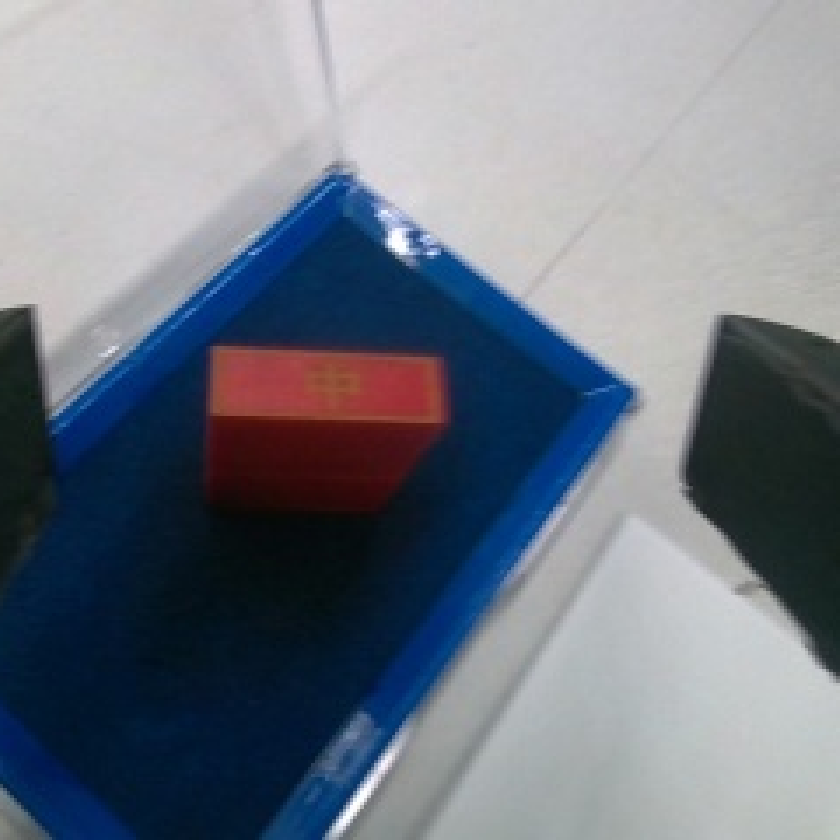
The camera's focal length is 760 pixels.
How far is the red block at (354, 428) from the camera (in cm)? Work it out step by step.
Physical span ≈ 3.3 cm
Edges: (208, 428), (442, 428)
Span in pixels = 442 - 208 = 234 px
Distance = focal length · physical span / span in pixels = 760 · 3.3 / 234 = 10.7 cm
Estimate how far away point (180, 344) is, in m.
0.149
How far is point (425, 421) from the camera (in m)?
0.105
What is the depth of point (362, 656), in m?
0.131
